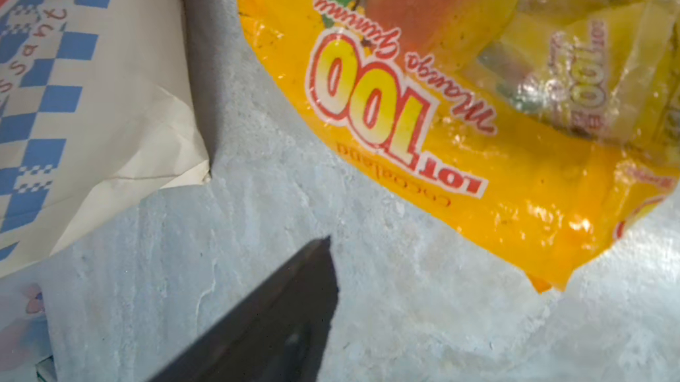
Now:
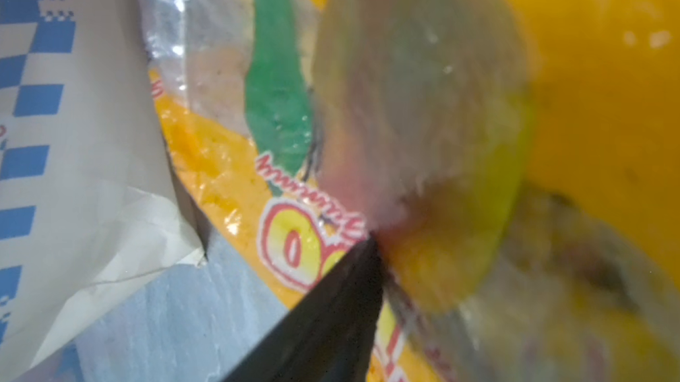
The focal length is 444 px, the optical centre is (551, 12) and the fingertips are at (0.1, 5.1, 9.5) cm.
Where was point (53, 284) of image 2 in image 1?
[88, 163]
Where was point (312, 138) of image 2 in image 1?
out of view
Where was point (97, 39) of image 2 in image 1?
out of view
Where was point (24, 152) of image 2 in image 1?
[78, 36]
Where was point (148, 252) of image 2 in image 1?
[164, 155]
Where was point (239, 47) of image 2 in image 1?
out of view
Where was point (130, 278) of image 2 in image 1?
[145, 178]
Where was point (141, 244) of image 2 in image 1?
[160, 145]
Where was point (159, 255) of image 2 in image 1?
[172, 161]
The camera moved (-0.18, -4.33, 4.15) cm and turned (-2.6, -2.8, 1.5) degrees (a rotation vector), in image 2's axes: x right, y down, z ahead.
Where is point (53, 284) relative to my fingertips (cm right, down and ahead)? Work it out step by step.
Match in image 1: (88, 163)
Lens distortion: small
Without the rotation = (88, 163) rotated by (2.6, 2.8, -1.5) degrees = (141, 145)
Parallax in y = 145 - 284 = -139 px
Pixels from centre = 145 - 12 = 133 px
Depth = (focal length * move down - pixels from centre * move ahead) / parallax = (444 * (-4.33) - 133 * 4.15) / (-139) = (-1922.52 - 551.95) / (-139) = -2474.47 / (-139) = 17.8 cm
Right of the camera: about -20.1 cm
Down from the camera: about 10.2 cm
From the fingertips = (right, down, depth) - fingertips = (-20.1, 10.2, 17.8) - (0.1, 5.1, 9.5) = (-20.2, 5.1, 8.3) cm
Would closing now pinch that exact spot? no
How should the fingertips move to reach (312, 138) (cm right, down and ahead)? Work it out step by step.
Match in image 1: out of view, so can't triangulate
Estimated depth: about 8.8 cm
Right of the camera: about -4.7 cm
Down from the camera: about 2.3 cm
From the fingertips = (right, down, depth) - fingertips = (-4.7, 2.3, 8.8) - (0.1, 5.1, 9.5) = (-4.8, -2.8, -0.7) cm
Would closing now pinch that exact spot? no
